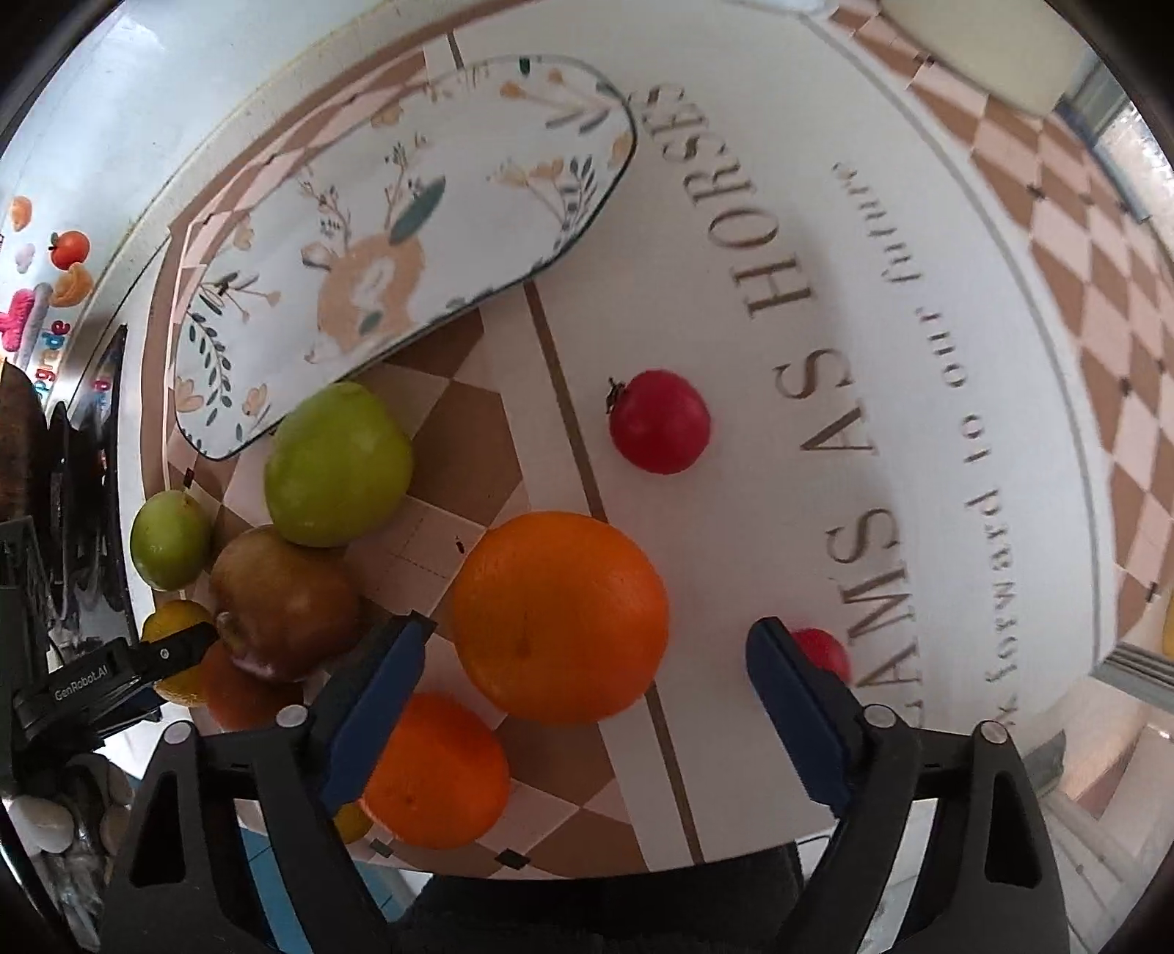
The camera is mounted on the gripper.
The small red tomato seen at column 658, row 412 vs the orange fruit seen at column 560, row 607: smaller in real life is the small red tomato.
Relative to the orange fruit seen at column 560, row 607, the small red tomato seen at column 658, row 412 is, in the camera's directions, 28 mm to the right, 54 mm up and 14 mm forward.
